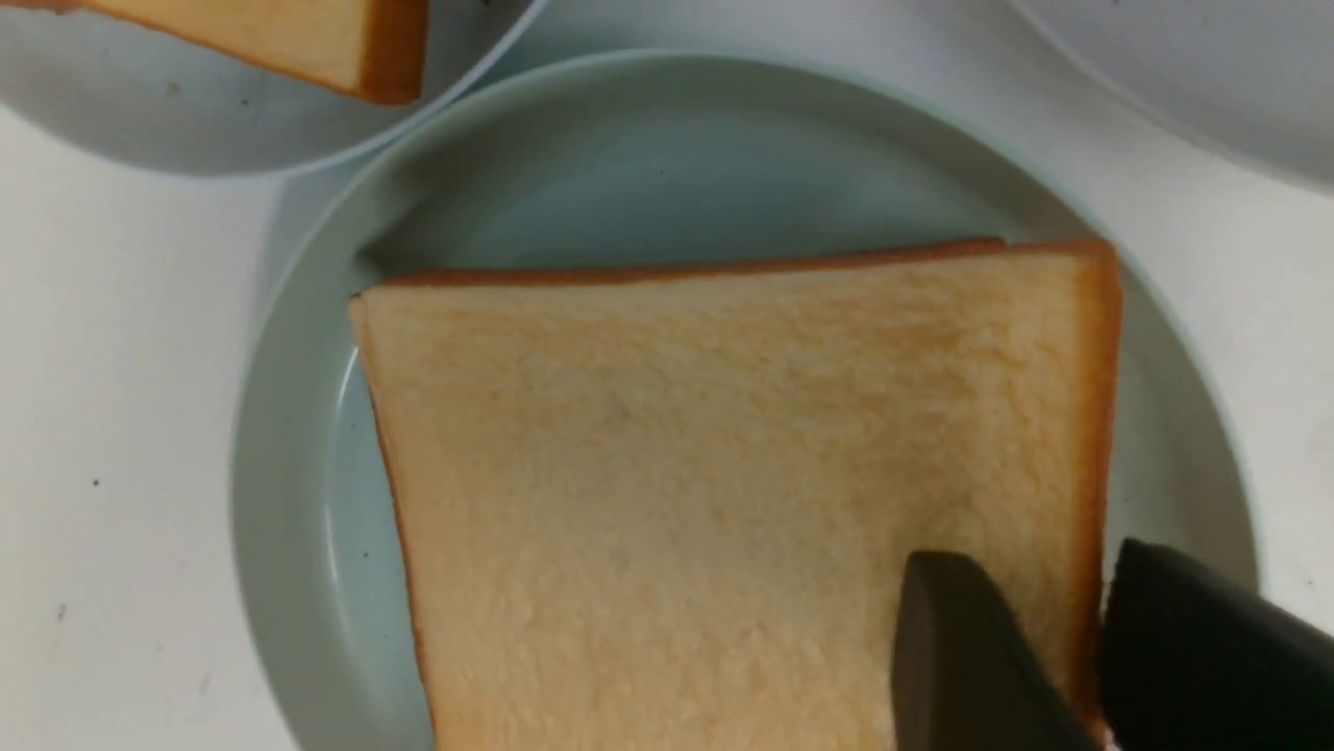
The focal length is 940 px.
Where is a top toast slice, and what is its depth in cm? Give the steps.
Position in the image: (676, 468)
Edge pixels: (398, 526), (1106, 485)
Size in pixels = √((1106 − 398)² + (526 − 485)²) = 709 px
Actual size ≈ 10.4 cm
Depth = focal length × actual size ÷ size in pixels = 940 × 10.4 ÷ 709 = 13.8 cm
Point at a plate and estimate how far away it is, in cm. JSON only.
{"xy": [297, 468], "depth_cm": 20.5}
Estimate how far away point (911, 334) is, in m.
0.118
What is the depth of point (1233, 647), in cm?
9.2
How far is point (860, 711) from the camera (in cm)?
13.2
